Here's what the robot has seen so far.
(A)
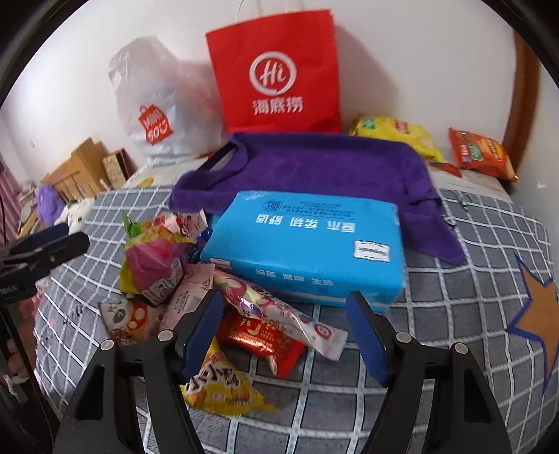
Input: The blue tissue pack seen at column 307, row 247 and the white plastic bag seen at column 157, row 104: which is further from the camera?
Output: white plastic bag
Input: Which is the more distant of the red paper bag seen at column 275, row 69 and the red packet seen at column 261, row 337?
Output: red paper bag
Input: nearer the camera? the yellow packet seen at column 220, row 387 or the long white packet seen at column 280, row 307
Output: yellow packet
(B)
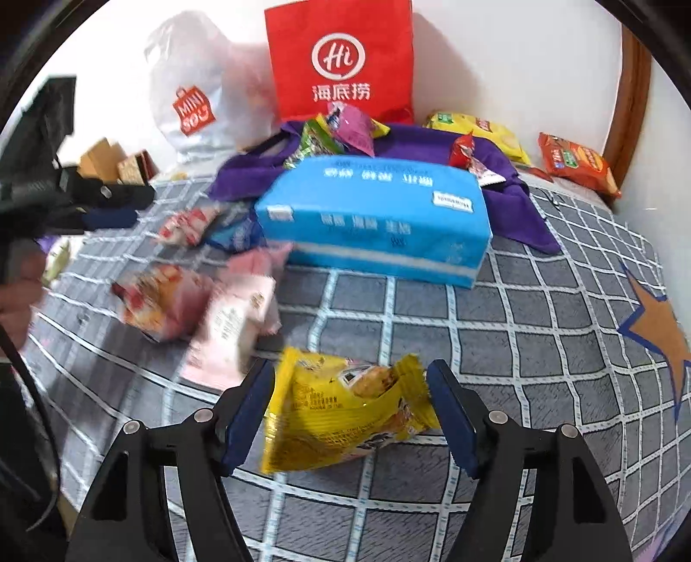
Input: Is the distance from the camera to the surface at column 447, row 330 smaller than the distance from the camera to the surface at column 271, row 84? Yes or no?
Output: yes
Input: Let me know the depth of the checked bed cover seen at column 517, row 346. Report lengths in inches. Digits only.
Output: 5.8
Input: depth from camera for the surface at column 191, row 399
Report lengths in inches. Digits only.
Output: 5.1
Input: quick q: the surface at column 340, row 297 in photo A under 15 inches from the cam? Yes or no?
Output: yes
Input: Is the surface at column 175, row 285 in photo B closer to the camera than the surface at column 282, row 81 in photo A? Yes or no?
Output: yes
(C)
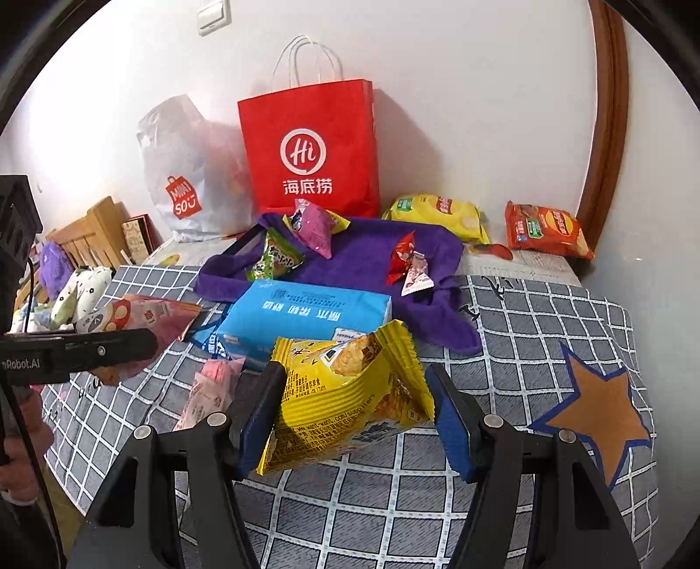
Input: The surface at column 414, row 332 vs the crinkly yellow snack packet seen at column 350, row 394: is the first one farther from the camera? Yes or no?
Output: yes
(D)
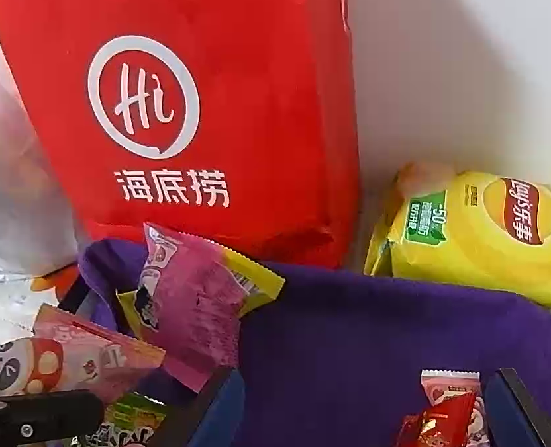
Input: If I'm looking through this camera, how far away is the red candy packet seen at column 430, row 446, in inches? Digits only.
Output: 5.8
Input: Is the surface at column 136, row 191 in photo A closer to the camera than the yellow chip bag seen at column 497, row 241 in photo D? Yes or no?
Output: no
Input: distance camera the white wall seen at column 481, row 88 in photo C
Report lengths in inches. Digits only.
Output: 13.1
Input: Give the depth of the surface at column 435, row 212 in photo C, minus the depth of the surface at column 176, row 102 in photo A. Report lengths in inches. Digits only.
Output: 4.7
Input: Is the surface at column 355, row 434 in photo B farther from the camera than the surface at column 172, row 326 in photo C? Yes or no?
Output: no
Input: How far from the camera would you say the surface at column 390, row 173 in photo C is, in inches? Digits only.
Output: 19.4
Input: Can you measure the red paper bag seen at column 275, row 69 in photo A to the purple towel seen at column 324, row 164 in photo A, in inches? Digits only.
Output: 7.6
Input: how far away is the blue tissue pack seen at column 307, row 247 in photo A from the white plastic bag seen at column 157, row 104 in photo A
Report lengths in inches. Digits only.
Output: 16.5
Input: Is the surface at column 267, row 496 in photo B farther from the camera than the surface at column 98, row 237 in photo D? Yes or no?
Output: no
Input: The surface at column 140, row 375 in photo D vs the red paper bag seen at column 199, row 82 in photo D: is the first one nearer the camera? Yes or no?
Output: yes
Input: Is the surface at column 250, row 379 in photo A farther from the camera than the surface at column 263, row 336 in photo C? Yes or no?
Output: no
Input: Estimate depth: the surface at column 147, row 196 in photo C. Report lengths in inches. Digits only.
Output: 25.4
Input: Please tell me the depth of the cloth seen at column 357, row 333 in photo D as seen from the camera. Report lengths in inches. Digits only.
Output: 9.8
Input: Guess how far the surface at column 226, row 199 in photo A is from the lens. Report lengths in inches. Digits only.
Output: 9.7
